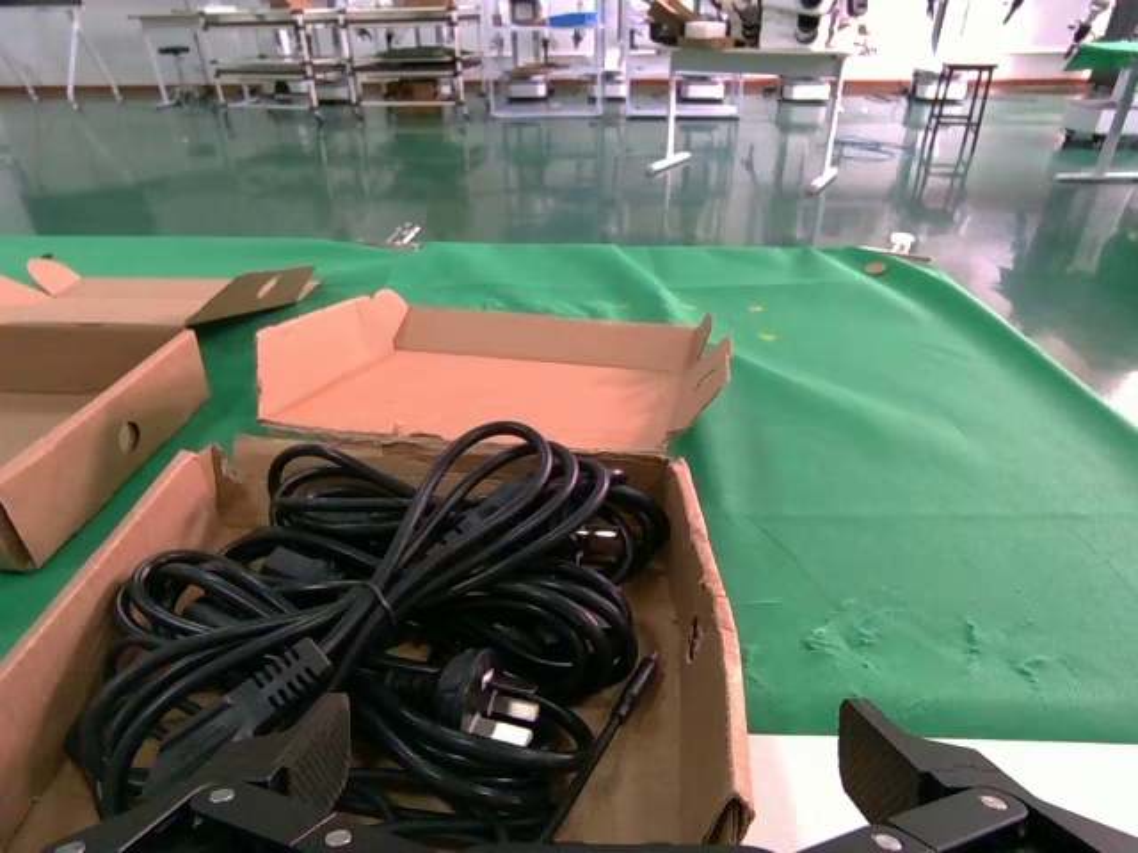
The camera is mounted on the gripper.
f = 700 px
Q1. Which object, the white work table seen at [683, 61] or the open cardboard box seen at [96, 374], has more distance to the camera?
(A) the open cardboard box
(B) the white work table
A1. B

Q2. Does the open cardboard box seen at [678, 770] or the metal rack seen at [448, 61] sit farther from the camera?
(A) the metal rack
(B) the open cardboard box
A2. A

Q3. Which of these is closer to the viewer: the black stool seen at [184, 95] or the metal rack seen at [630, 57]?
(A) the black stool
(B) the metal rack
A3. B

